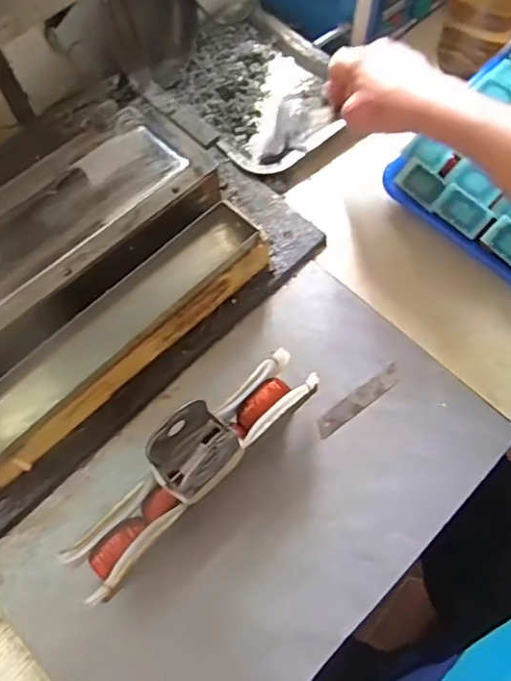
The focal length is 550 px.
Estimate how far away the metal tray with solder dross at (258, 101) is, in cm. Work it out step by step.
Endpoints: (207, 21), (314, 150)
True span ≈ 19.6 cm
Span in the image = √((314 - 207)² + (150 - 21)²) = 168 px
Depth = focal length × true span / span in the image = 550 × 19.6 / 168 = 64.2 cm
